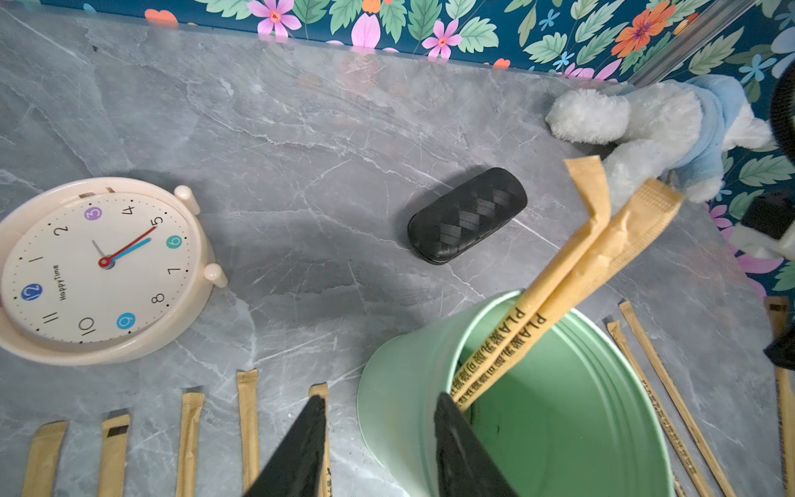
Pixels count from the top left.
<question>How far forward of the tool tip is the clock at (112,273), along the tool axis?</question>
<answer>Estimated 104 mm.</answer>
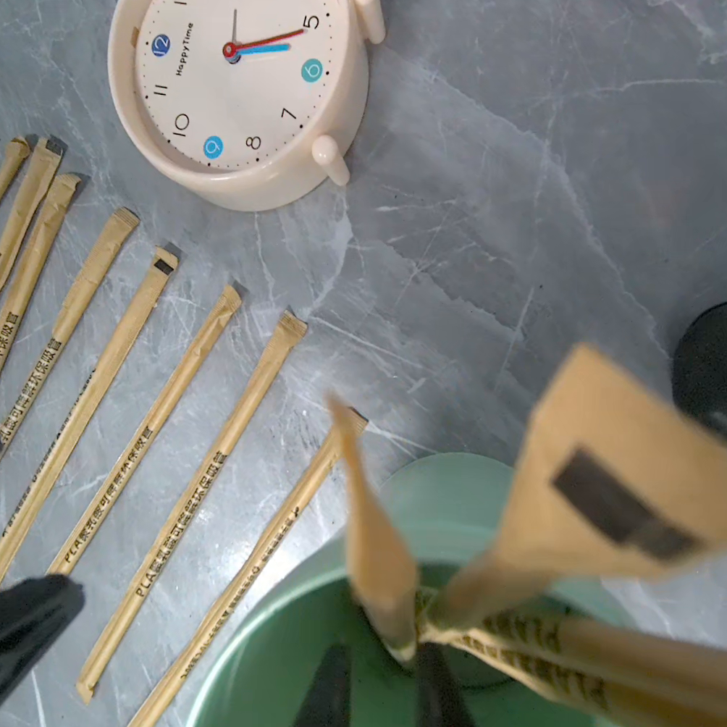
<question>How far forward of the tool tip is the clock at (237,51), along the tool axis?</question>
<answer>Estimated 210 mm.</answer>
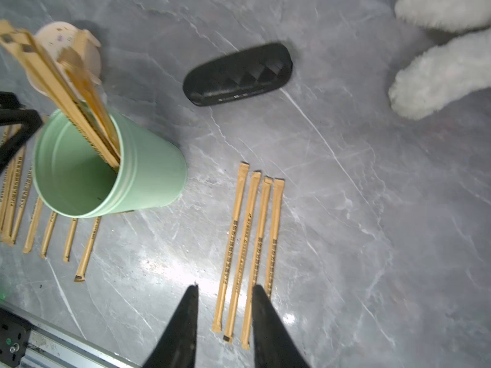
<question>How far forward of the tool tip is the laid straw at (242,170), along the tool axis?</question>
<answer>Estimated 227 mm.</answer>
